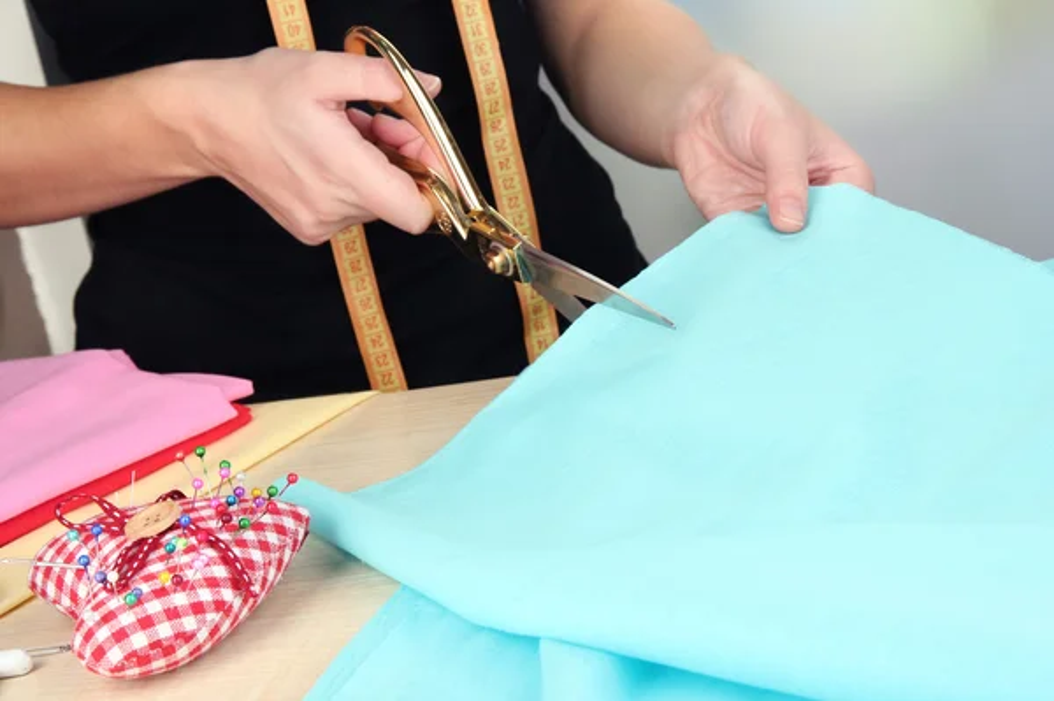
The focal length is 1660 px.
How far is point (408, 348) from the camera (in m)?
1.185
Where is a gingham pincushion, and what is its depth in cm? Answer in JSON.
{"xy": [167, 578], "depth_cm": 70.4}
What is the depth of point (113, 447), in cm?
94.6
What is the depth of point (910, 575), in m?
0.637
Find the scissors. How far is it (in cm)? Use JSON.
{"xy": [475, 209], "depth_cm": 87.0}
